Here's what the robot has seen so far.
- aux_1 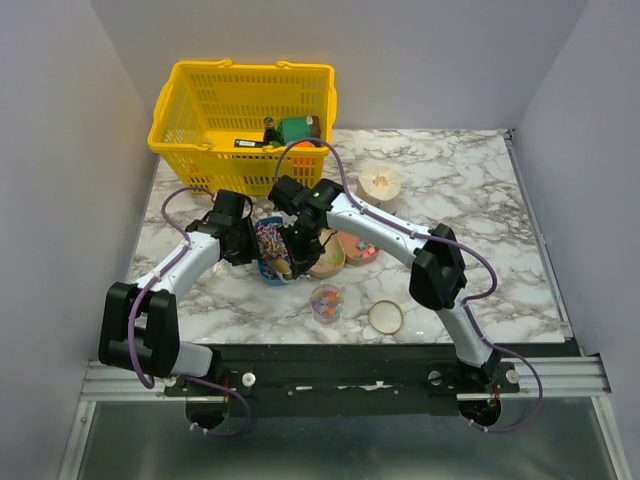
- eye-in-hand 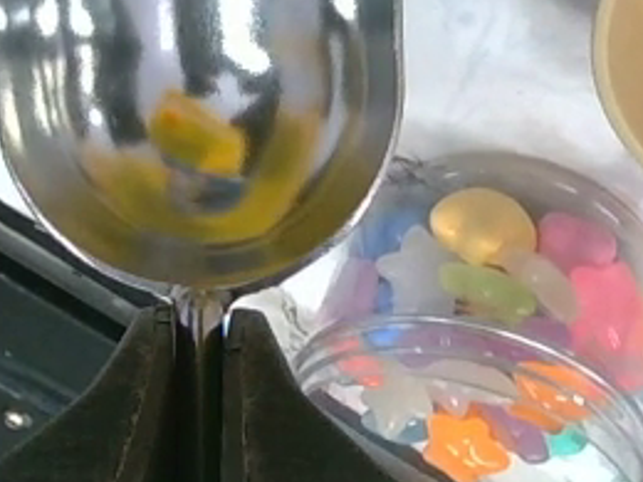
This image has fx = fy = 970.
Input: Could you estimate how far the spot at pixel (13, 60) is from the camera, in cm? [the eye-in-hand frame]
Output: 13.3 centimetres
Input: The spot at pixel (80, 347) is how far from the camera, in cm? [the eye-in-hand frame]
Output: 34.6 centimetres
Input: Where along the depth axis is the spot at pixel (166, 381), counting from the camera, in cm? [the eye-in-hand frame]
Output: 11.0 centimetres
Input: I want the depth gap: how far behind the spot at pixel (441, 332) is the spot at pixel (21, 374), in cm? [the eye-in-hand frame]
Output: 14.7 centimetres
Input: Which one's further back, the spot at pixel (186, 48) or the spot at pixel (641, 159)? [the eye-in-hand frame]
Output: the spot at pixel (641, 159)
